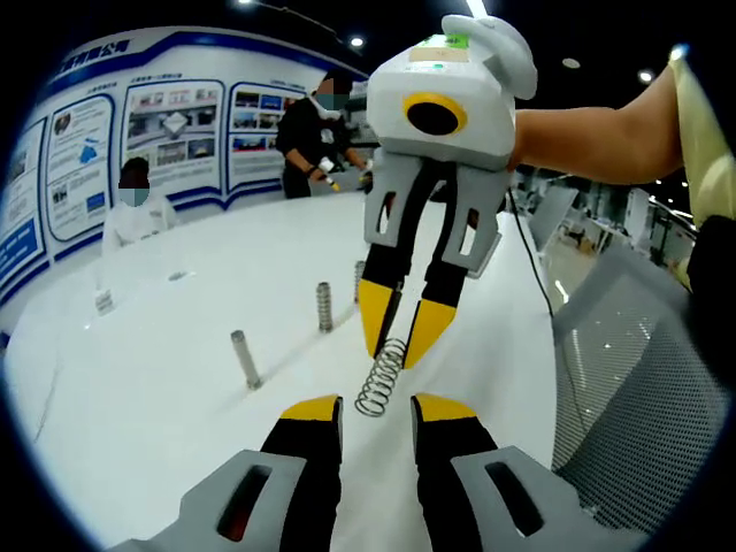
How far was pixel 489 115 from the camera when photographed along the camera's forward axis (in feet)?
0.248

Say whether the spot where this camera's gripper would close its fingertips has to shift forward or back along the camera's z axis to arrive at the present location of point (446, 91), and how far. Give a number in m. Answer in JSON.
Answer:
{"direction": "back", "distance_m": 0.046}

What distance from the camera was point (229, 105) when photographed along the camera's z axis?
149.4 centimetres

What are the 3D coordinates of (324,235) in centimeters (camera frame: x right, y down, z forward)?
(-12.4, -12.2, 61.9)

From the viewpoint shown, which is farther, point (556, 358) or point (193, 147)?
point (193, 147)

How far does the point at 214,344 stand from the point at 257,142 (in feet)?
8.019

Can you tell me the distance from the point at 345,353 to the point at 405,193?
0.171 meters

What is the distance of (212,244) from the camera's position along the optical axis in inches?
21.17

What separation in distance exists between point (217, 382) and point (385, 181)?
0.225 metres

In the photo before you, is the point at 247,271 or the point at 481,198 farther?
the point at 247,271

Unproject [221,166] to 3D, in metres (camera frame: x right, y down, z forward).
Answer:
(-1.383, -1.059, 1.732)

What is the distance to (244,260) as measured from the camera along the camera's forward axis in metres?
0.448

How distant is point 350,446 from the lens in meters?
0.150

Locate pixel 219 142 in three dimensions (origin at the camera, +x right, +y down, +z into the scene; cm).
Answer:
(-137.9, -125.8, 160.1)

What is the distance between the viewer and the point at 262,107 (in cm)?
179.2

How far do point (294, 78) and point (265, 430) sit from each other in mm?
3030

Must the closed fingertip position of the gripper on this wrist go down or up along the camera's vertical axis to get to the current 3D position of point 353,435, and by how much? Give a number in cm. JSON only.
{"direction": "down", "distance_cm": 5.8}

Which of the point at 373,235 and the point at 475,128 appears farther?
the point at 373,235

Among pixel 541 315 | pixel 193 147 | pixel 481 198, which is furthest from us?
pixel 193 147

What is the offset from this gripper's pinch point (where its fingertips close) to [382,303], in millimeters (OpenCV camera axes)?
(2, -46, 24)

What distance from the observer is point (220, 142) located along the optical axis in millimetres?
1611

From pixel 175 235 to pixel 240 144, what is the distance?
172.9cm

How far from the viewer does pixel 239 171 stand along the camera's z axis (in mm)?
1919

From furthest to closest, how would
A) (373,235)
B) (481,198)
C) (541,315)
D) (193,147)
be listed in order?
(193,147) → (541,315) → (373,235) → (481,198)

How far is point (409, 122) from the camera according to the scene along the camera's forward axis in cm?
9.5

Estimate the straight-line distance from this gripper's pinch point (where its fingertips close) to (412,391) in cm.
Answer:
10.0

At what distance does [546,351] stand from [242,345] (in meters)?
0.334
